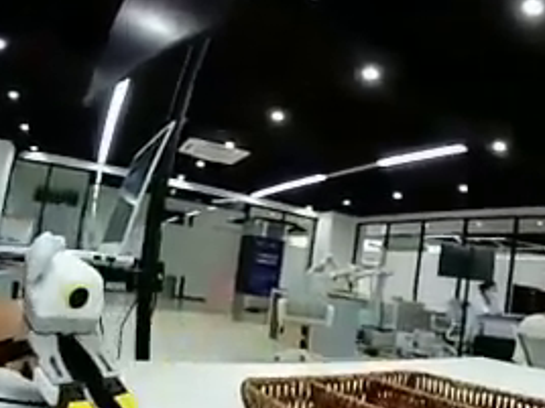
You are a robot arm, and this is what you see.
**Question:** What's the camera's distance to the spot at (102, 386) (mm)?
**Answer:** Around 344 millimetres.

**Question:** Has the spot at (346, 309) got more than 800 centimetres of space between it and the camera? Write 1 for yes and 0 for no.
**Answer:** 0

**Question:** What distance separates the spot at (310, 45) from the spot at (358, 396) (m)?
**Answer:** roughly 3.486 metres

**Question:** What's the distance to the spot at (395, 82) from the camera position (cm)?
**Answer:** Somewhere near 369.7 centimetres.

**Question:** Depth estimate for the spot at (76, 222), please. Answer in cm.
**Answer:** Looks like 562.0 centimetres.

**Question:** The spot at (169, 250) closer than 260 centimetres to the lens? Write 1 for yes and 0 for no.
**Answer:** 0

